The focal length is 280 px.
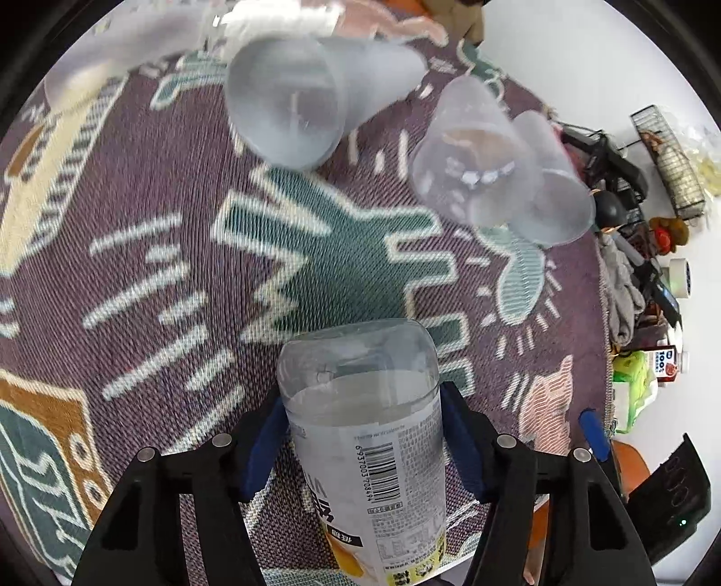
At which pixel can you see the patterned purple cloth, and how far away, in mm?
(180, 235), 125 mm

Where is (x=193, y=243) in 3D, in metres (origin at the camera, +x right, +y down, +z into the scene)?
(-0.092, -0.038, 0.127)

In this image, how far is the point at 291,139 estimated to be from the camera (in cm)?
13.0

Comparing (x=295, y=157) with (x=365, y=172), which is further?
(x=365, y=172)

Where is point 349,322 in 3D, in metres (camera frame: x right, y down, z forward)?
(-0.007, 0.005, 0.156)

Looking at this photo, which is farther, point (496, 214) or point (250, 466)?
point (496, 214)

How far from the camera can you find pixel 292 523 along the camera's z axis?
0.13 meters

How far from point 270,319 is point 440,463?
0.11 m

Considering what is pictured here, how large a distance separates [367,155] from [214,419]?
0.638 ft

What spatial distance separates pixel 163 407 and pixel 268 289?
86 millimetres

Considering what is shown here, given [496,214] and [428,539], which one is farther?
[496,214]

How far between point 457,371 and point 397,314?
0.199ft

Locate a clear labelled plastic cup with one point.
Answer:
[365,433]

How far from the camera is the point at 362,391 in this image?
85mm

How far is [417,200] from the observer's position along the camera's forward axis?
7.44 inches

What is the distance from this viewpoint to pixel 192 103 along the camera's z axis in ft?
0.42

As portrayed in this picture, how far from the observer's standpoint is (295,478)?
5.21 inches

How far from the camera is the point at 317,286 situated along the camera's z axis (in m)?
0.15

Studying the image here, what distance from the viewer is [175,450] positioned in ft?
0.36
